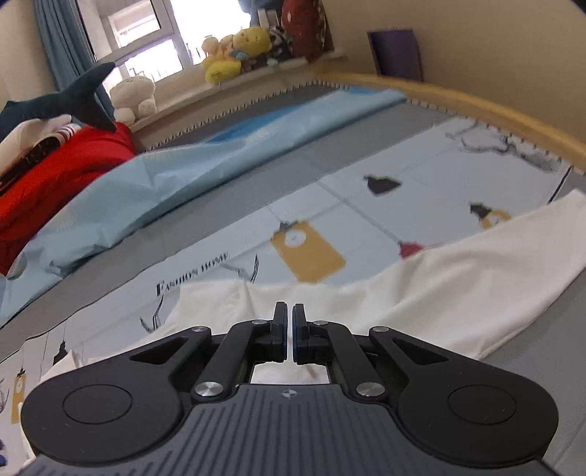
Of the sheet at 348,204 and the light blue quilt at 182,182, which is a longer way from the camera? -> the light blue quilt
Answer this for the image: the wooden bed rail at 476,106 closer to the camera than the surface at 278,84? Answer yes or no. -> yes
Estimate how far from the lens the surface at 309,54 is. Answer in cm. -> approx. 102.0 centimetres
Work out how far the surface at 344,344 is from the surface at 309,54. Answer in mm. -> approx. 1306 millimetres
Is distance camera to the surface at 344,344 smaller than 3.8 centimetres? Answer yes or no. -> no
